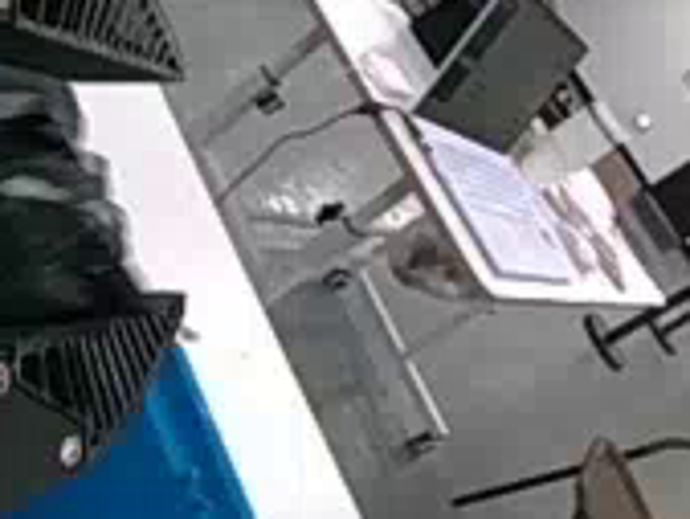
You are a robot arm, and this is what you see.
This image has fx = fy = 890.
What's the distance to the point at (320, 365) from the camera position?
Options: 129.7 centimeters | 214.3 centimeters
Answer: 214.3 centimeters
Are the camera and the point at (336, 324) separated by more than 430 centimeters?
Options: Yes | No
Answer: No
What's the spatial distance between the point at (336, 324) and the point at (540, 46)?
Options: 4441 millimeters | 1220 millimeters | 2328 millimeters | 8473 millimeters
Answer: 1220 millimeters
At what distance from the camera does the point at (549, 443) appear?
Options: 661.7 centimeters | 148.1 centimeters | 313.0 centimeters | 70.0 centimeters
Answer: 313.0 centimeters
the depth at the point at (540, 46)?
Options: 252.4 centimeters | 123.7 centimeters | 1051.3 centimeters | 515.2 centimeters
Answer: 123.7 centimeters
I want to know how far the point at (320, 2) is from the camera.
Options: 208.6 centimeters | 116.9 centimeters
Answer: 116.9 centimeters
